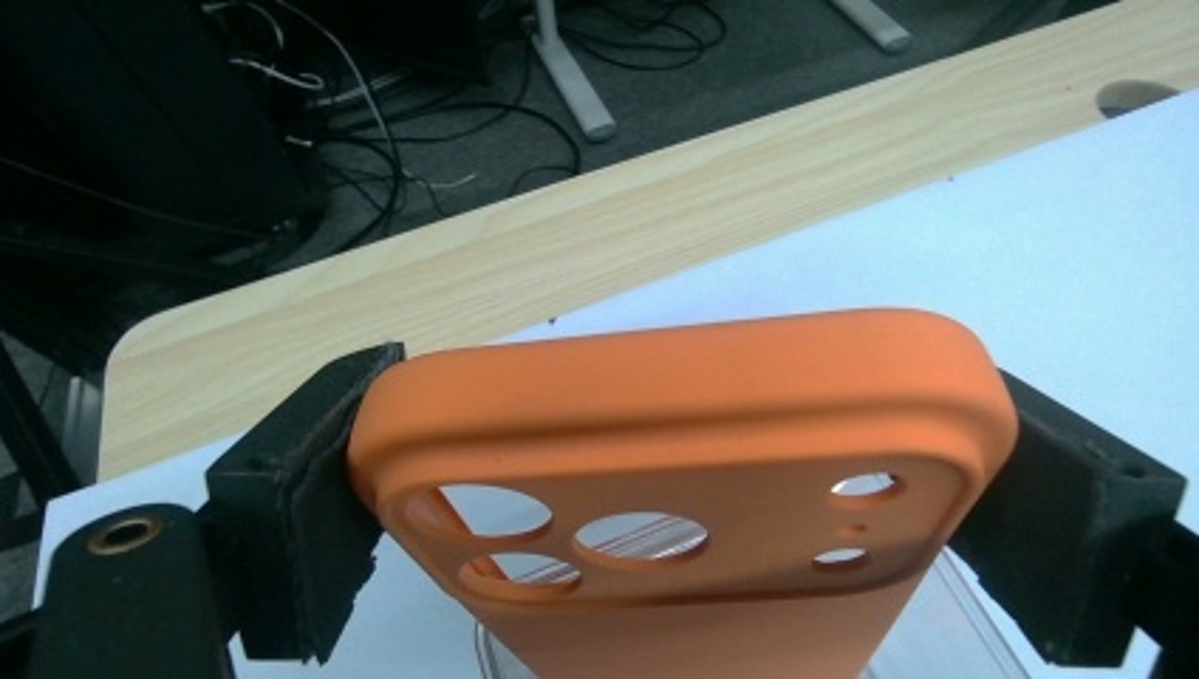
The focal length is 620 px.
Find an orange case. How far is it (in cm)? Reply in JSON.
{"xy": [711, 425], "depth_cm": 6.2}
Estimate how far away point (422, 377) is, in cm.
7.0
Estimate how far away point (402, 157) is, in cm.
140.3
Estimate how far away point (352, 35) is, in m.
1.378
